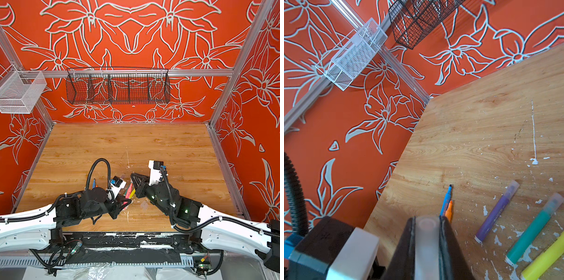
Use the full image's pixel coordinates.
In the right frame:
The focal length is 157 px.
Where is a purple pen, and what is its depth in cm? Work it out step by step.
Pixel: (497, 210)
Endpoints: (477, 241), (516, 181)
Size in pixels = sqrt((516 - 477)**2 + (241 - 181)**2) = 72 px
Physical size ~ 13.3 cm
Depth = focal length * physical size / size in pixels = 157 * 13.3 / 72 = 29.0 cm
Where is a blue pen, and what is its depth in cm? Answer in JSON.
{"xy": [446, 201], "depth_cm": 40.5}
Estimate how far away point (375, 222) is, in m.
0.589
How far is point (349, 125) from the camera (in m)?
0.670
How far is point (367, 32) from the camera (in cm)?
61.6
